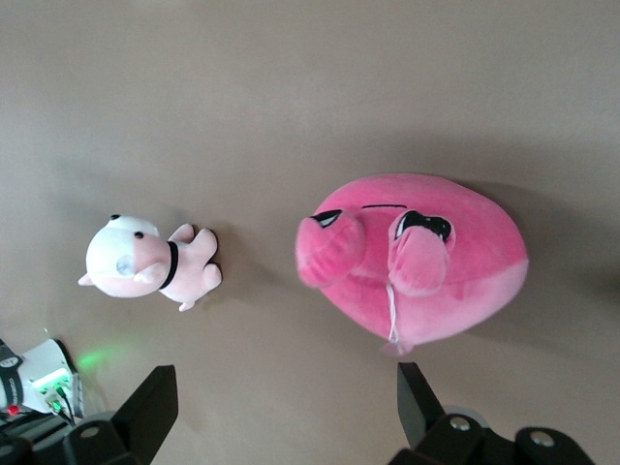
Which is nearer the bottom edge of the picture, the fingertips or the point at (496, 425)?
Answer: the point at (496, 425)
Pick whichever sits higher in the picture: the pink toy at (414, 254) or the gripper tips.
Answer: the pink toy at (414, 254)
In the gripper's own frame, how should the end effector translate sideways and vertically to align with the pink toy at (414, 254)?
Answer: 72 mm to the right, 40 mm up
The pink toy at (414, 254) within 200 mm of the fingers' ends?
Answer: yes
